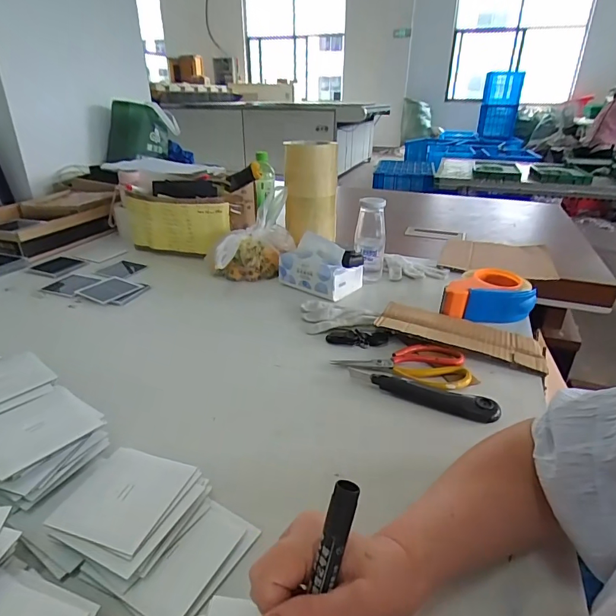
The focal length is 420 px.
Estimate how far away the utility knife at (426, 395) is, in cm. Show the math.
Edge pixels: (371, 381), (501, 415)
Actual span across the view ~ 17.0 cm
Span in pixels = sqrt((501 - 371)**2 + (415 - 381)**2) = 134 px
Distance from the camera = focal length * actual span / span in pixels = 420 * 17.0 / 134 = 53.3 cm
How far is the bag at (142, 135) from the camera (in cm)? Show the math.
Edge pixels: (108, 132), (179, 131)
Actual span across the view ~ 24.6 cm
Span in pixels = sqrt((179 - 108)**2 + (132 - 131)**2) = 71 px
Distance from the camera = focal length * actual span / span in pixels = 420 * 24.6 / 71 = 145.5 cm
